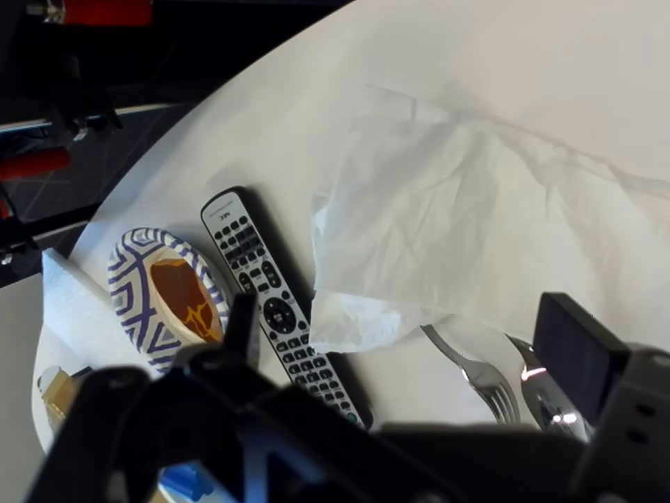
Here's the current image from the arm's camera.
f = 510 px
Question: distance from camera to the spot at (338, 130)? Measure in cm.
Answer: About 32.7 cm

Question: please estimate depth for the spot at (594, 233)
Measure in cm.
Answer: About 26.9 cm

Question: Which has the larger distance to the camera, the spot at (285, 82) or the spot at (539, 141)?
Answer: The spot at (285, 82)

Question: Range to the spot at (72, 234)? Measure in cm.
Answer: About 58.6 cm

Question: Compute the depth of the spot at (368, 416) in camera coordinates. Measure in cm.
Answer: About 37.9 cm

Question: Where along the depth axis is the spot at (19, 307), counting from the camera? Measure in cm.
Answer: About 170.9 cm

